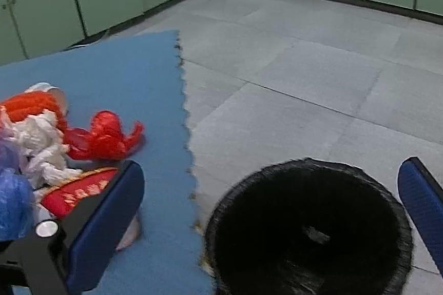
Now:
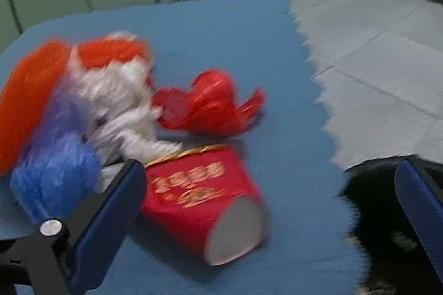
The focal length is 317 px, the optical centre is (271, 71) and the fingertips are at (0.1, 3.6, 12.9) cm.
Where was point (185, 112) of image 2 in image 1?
[86, 145]
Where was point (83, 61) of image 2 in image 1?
[11, 115]
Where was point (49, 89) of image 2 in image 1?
out of view
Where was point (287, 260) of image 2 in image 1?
[156, 246]
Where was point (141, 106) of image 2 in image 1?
[53, 145]
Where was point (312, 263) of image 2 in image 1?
[172, 247]
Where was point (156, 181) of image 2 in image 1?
[66, 196]
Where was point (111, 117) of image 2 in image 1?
[34, 154]
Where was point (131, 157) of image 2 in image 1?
[49, 181]
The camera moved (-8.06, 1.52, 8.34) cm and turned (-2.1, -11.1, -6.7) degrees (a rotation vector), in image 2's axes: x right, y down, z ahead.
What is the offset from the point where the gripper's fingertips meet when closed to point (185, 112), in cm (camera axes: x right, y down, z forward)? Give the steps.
Match in image 1: (86, 145)
Lens distortion: too large to triangulate
Estimated depth ≈ 25.9 cm
Right of the camera ≈ -7.3 cm
Down from the camera ≈ 3.4 cm
Offset = (right, down, depth) − fingertips = (-7.3, 3.4, 25.9) − (0.1, 3.6, 12.9) = (-7.4, -0.2, 13.0) cm
If I closed now, would that point be between the fingertips? no
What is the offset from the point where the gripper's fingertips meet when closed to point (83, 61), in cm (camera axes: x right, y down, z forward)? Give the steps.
Match in image 1: (11, 115)
Lens distortion: too large to triangulate
Estimated depth ≈ 28.0 cm
Right of the camera ≈ -18.9 cm
Down from the camera ≈ -1.0 cm
Offset = (right, down, depth) − fingertips = (-18.9, -1.0, 28.0) − (0.1, 3.6, 12.9) = (-19.0, -4.6, 15.1) cm
If I closed now, would that point be between the fingertips? no
